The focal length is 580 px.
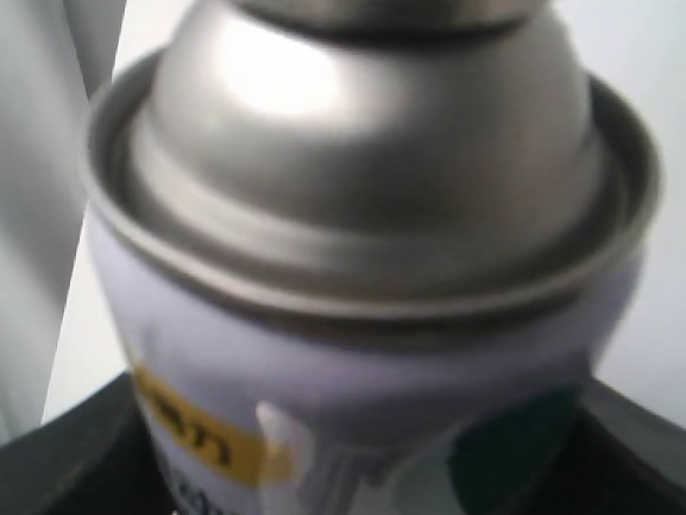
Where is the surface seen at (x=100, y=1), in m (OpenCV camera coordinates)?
(-0.246, -0.259, 0.589)

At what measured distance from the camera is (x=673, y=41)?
0.15 m

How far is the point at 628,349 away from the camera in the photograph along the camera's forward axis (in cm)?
15.8

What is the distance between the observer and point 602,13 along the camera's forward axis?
0.554 ft

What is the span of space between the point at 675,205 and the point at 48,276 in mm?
678

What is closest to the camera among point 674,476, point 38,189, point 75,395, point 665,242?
point 674,476

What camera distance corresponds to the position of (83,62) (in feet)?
1.99

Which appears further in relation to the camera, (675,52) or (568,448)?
(675,52)

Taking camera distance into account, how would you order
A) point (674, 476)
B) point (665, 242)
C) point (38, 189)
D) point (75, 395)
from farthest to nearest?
1. point (38, 189)
2. point (75, 395)
3. point (665, 242)
4. point (674, 476)

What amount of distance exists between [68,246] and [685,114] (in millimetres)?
667

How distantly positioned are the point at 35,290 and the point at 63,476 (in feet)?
2.25

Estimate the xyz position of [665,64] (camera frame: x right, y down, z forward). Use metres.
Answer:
(0.086, -0.051, 0.156)

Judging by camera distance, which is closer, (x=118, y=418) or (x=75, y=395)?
(x=118, y=418)

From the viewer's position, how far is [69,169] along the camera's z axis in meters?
0.65

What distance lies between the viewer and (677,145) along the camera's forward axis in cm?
15.2

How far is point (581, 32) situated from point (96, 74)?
0.57 meters

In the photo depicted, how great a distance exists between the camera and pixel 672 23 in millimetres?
155

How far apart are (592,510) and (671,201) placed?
9.9 cm

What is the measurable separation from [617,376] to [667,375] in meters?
0.01

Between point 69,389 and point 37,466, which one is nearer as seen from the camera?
point 37,466

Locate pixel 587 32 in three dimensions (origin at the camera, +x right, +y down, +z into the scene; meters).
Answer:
(0.072, -0.066, 0.172)

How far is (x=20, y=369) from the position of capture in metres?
0.70

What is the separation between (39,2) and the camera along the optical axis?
55.5 cm
